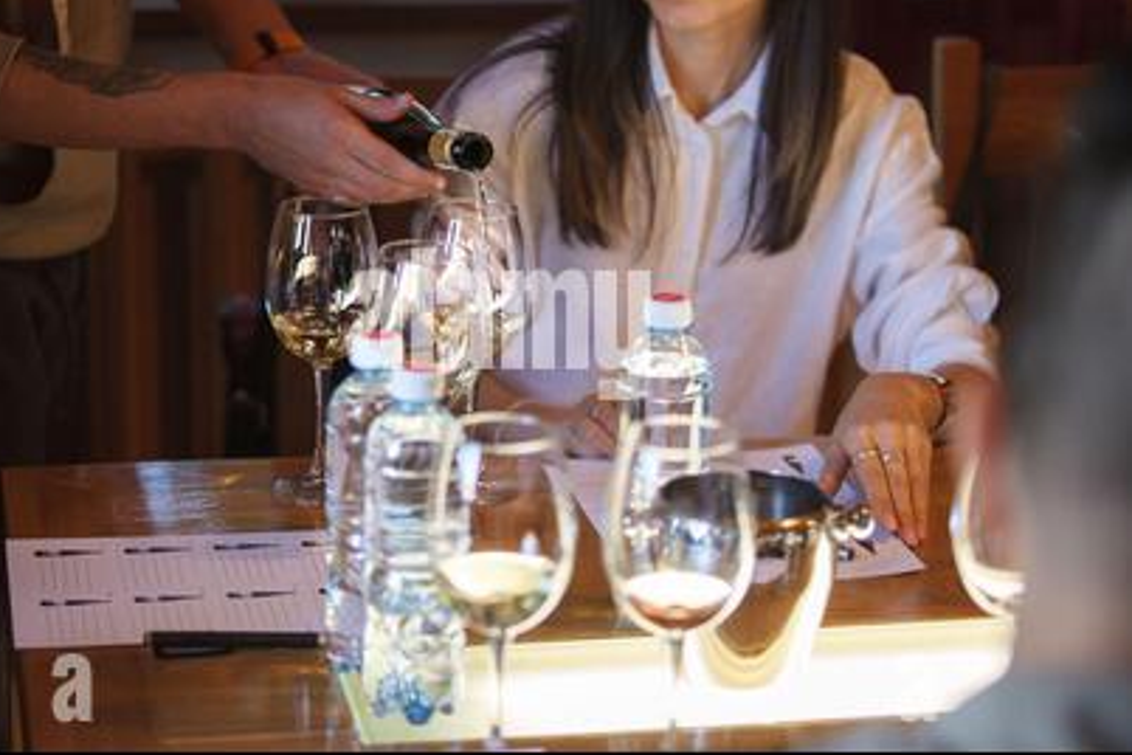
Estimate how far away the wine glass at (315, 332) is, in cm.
163.0
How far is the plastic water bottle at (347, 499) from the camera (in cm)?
138.5
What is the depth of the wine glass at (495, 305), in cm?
164.4
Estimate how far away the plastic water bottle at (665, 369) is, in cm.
165.7
